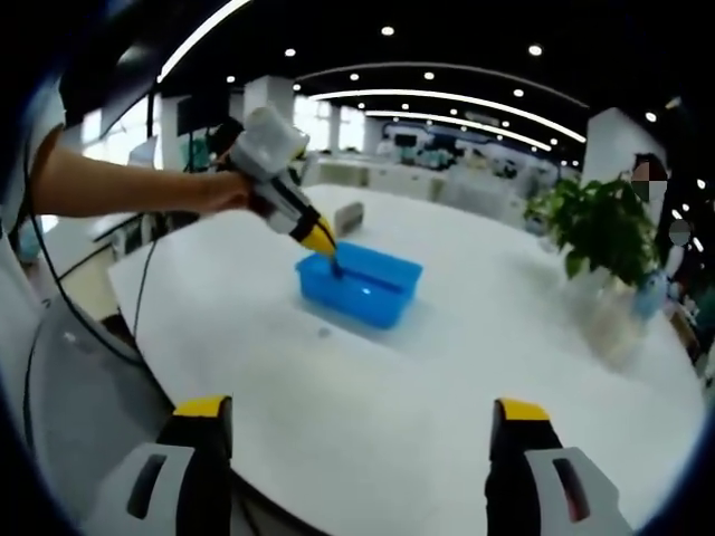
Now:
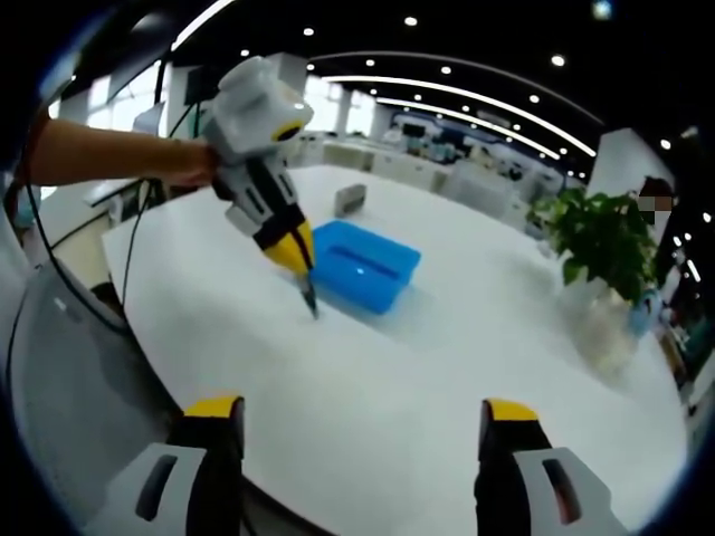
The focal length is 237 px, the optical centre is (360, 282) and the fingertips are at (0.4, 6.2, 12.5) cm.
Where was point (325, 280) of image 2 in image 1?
[330, 301]
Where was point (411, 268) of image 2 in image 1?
[414, 281]
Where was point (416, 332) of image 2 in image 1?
[421, 342]
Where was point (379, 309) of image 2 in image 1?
[385, 324]
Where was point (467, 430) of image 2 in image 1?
[478, 430]
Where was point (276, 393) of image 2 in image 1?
[286, 410]
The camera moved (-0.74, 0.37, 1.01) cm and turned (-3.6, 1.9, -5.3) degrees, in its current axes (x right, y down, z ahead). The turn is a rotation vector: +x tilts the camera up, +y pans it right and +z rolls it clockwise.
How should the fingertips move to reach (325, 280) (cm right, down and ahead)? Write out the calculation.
Same point in image 1: (330, 301)
Lens distortion: small
Without the rotation = (330, 301) rotated by (3.6, -1.9, 5.3) degrees = (321, 283)
Parallax in x = 321 - 325 = -4 px, too small to triangulate
Depth by eye: about 34.0 cm
Right of the camera = (x - centre x) * depth / focal length = (325 - 360) * 34.0 / 237 = -5.0 cm
Down from the camera = (y - centre y) * depth / focal length = (280 - 282) * 34.0 / 237 = -0.3 cm
Offset = (right, down, depth) - fingertips = (-5.0, -0.3, 34.0) - (0.4, 6.2, 12.5) = (-5.4, -6.5, 21.5) cm
Would closing now pinch that exact spot? no
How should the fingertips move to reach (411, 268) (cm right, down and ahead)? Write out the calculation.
Same point in image 1: (414, 281)
Lens distortion: small
Without the rotation = (414, 281) rotated by (3.6, -1.9, 5.3) degrees = (406, 271)
Parallax in x = 406 - 411 = -5 px, too small to triangulate
Depth by eye: about 32.6 cm
Right of the camera = (x - centre x) * depth / focal length = (411 - 360) * 32.6 / 237 = 7.0 cm
Down from the camera = (y - centre y) * depth / focal length = (268 - 282) * 32.6 / 237 = -1.9 cm
Offset = (right, down, depth) - fingertips = (7.0, -1.9, 32.6) - (0.4, 6.2, 12.5) = (6.6, -8.1, 20.1) cm
Would closing now pinch that exact spot? no
